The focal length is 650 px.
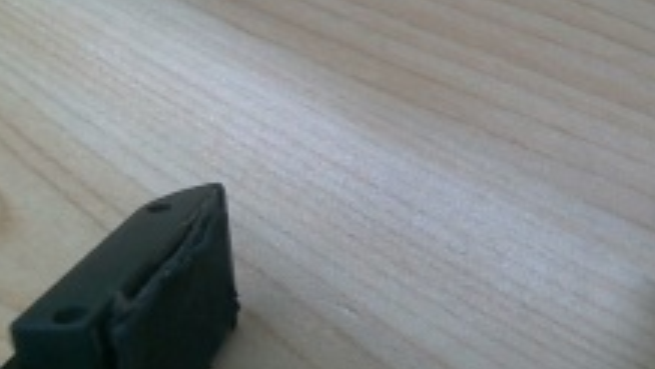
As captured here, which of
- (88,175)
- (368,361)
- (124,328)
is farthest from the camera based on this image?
(88,175)

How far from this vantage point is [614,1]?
0.134 metres

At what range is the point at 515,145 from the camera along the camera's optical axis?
119mm

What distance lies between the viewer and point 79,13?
0.142 metres

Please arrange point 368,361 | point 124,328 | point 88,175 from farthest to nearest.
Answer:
point 88,175 > point 368,361 > point 124,328

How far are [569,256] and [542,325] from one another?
0.014 meters

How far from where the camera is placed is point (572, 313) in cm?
10.4

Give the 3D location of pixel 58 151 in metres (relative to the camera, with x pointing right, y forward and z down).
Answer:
(-0.048, 0.126, -0.006)

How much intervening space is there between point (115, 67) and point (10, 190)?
3.0cm

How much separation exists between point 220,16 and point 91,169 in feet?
0.133

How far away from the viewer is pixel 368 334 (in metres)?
0.105

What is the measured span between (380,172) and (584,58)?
1.96 inches

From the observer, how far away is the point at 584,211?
11.2cm

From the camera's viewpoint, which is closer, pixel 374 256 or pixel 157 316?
pixel 157 316

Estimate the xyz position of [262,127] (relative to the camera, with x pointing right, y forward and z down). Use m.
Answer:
(-0.012, 0.125, -0.011)

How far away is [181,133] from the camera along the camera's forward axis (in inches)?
4.97

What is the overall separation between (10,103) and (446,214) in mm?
84

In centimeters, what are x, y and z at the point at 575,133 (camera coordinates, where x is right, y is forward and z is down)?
(4.8, 12.0, -1.0)

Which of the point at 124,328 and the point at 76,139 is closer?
the point at 124,328

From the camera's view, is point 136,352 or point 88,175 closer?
point 136,352

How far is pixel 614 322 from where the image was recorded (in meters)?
0.102

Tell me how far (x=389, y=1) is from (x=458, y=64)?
0.022m

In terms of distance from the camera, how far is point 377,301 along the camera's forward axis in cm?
10.8
